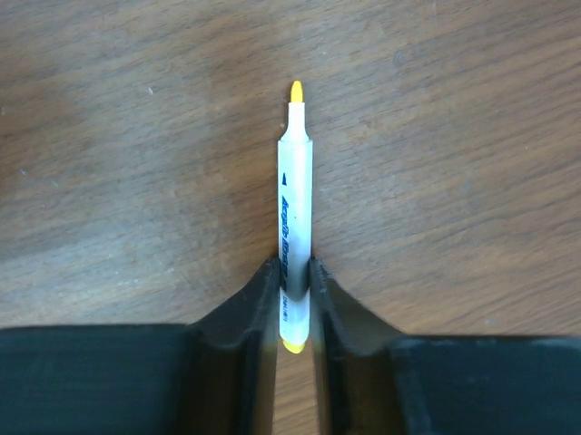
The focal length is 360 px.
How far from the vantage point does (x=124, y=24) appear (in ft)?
0.366

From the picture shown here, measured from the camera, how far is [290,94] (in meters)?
0.126

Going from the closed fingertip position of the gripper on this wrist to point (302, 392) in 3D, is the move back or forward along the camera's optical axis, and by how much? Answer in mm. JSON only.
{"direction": "forward", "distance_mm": 31}

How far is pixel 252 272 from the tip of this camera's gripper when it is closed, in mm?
18

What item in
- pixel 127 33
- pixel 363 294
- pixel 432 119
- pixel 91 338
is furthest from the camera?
pixel 363 294

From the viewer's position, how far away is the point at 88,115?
0.120 meters

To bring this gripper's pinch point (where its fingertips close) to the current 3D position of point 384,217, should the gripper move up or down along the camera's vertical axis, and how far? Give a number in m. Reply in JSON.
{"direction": "up", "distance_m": 0.020}

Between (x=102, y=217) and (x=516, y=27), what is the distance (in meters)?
0.168

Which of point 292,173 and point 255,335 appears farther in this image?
point 292,173

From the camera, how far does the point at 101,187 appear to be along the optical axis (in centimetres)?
12.9

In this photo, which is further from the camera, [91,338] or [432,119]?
[432,119]

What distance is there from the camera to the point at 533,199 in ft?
0.515

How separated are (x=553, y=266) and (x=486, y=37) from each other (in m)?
0.115

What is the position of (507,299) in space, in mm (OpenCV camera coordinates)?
(105, 38, 177)

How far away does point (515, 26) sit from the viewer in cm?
12.8

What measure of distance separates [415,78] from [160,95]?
91mm

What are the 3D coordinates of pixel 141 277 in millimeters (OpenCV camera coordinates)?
(-64, 22, 145)

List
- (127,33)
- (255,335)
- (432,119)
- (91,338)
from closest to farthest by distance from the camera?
(91,338) < (255,335) < (127,33) < (432,119)

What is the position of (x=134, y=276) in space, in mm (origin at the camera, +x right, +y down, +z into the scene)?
(-66, 22, 144)

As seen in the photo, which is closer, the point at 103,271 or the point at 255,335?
the point at 255,335

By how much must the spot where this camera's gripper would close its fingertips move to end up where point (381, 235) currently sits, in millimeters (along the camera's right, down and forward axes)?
(37, -13, 3)

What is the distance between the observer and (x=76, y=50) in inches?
4.41

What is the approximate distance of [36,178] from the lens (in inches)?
4.92

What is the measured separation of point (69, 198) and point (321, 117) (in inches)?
3.81

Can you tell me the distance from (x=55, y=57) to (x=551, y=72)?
6.96 inches

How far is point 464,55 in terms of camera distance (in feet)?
0.425
